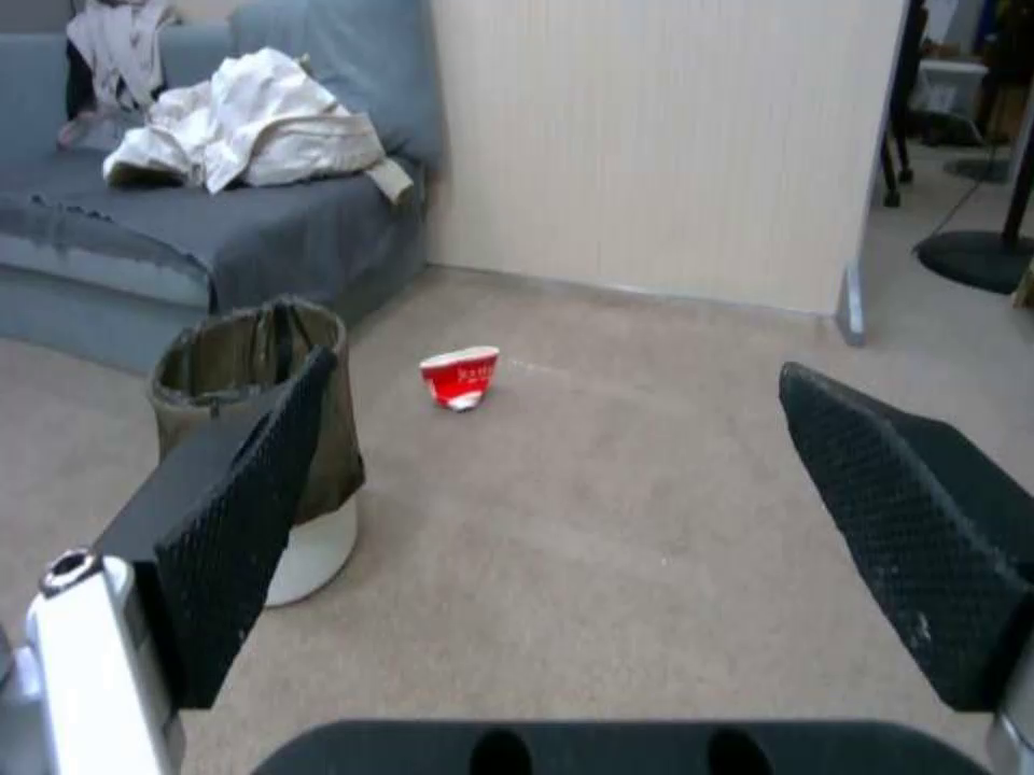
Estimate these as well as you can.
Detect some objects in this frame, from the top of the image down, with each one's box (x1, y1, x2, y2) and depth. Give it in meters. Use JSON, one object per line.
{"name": "blue sofa", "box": [0, 0, 441, 372], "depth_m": 1.132}
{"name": "blue pillow", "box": [229, 0, 443, 169], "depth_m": 1.374}
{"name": "beige cloth", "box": [67, 0, 176, 108], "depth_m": 1.650}
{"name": "white jacket", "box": [103, 48, 413, 202], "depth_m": 1.200}
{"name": "dark gray blanket", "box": [0, 151, 422, 310], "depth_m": 1.142}
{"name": "black round stand base", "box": [945, 158, 1010, 184], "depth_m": 2.435}
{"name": "black round stand base", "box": [914, 231, 1034, 295], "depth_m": 1.512}
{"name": "trash can", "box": [148, 297, 365, 605], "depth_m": 0.771}
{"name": "red paper cup", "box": [420, 347, 500, 411], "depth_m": 1.050}

